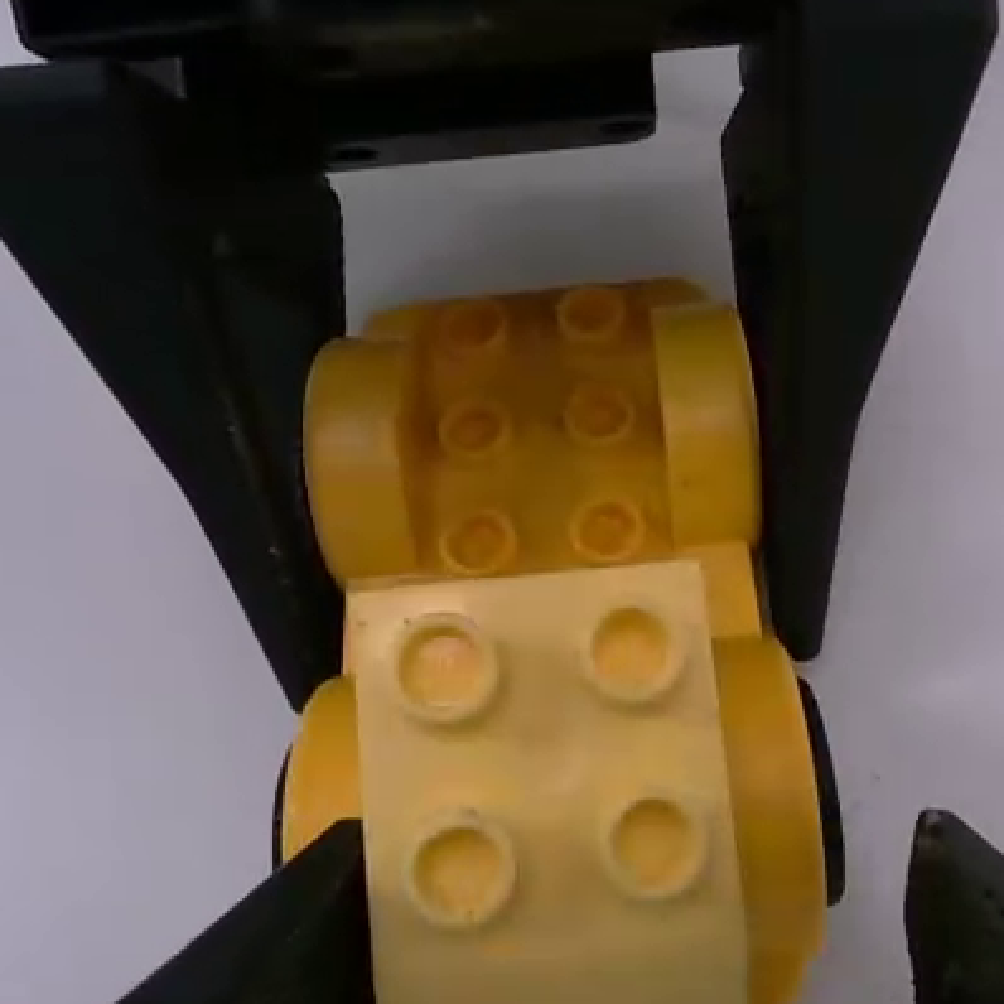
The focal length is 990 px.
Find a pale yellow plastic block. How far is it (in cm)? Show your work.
Position in the image: (553, 874)
Endpoints: (367, 844), (729, 811)
Size in the image = sqrt((729 - 367)^2 + (844 - 811)^2) = 364 px
Real size: about 3.3 cm
Distance from the camera = focal length * real size / size in the image = 990 * 3.3 / 364 = 9.0 cm
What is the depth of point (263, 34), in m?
0.09
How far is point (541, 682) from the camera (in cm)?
9.1
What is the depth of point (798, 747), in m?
0.10
